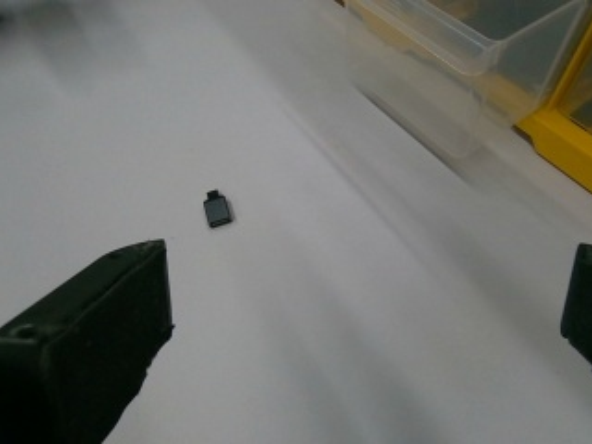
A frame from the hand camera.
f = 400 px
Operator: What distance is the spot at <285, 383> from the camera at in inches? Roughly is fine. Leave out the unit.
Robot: 8
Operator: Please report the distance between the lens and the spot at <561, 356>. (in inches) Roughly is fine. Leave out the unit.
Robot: 8
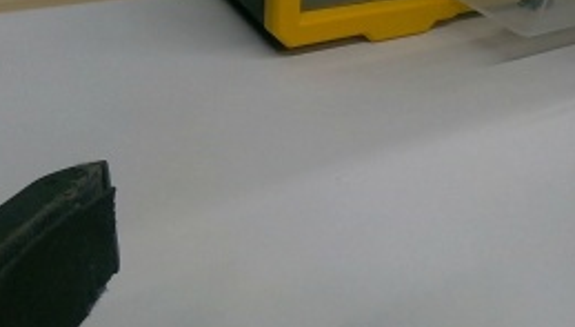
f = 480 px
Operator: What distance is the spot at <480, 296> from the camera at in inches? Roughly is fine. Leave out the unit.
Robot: 7
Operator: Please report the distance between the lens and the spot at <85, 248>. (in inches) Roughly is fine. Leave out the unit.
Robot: 3
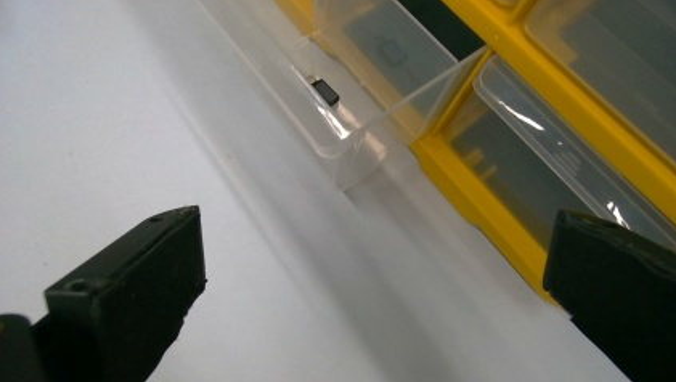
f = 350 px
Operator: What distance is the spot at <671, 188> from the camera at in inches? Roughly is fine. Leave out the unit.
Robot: 5
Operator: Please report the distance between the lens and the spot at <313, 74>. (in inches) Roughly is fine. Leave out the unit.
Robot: 11
